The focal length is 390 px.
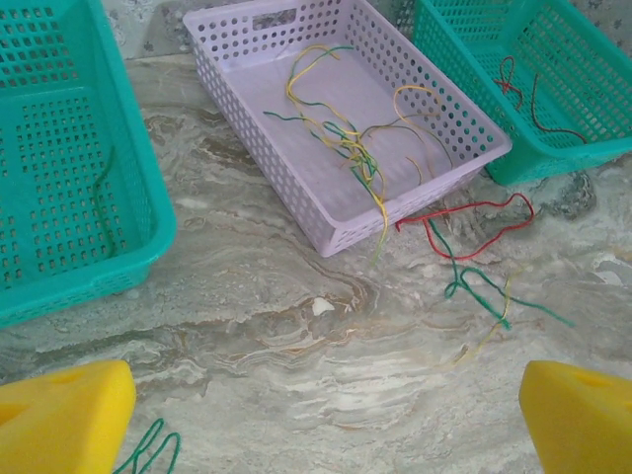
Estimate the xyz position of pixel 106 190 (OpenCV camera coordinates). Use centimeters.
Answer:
(-22.6, -5.0, 40.5)

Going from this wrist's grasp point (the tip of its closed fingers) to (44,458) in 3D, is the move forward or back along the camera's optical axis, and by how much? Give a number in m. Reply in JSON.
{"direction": "back", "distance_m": 0.026}

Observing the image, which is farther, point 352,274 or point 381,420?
point 352,274

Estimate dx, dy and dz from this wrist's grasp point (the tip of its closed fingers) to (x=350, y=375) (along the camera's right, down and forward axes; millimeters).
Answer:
(26, 93, 266)

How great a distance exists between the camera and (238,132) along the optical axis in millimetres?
466

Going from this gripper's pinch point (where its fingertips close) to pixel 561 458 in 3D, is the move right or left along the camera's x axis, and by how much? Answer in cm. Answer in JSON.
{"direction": "right", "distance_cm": 4.8}

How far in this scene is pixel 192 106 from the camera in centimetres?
49.3

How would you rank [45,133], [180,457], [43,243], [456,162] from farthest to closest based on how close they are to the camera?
1. [456,162]
2. [45,133]
3. [43,243]
4. [180,457]

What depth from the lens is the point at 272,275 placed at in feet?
1.30

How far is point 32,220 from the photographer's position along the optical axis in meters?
0.38

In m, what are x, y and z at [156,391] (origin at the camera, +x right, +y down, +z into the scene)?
(-0.139, 0.130, 0.324)

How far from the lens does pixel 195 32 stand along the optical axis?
1.517 ft

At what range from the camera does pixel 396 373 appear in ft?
1.20

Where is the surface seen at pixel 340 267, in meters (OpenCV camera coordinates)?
(0.021, 0.031, 0.414)

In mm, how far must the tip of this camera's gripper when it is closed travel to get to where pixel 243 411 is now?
269

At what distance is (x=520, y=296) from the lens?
0.43m

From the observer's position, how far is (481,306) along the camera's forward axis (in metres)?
0.42

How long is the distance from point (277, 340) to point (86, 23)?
15.60 inches

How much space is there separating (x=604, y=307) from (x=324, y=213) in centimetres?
35.8

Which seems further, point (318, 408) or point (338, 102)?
point (338, 102)

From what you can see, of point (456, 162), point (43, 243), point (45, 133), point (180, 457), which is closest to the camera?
point (180, 457)

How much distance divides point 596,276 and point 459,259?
18.0cm

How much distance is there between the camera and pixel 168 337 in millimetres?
348

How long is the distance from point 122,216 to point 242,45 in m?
0.28

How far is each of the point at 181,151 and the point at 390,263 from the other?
275mm

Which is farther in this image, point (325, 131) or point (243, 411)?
point (325, 131)
